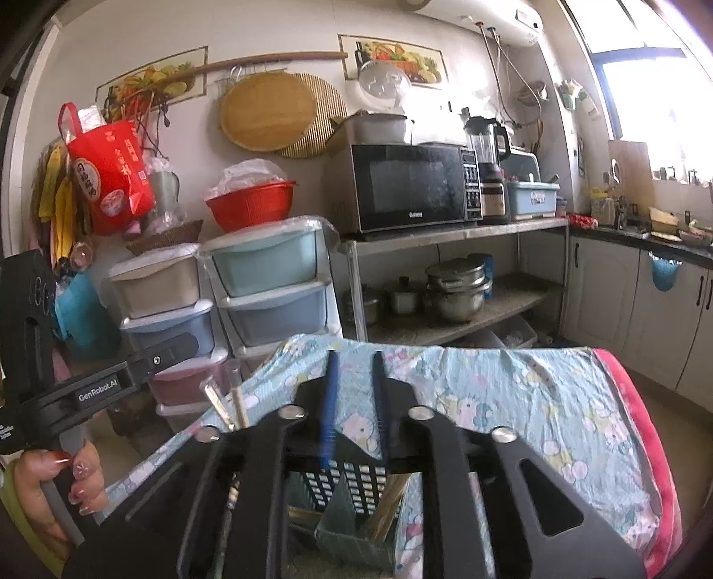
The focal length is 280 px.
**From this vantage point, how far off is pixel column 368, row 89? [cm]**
~95.0 cm

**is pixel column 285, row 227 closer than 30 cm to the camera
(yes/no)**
no

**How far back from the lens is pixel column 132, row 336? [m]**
~0.632 m

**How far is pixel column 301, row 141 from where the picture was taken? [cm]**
~91.1 cm

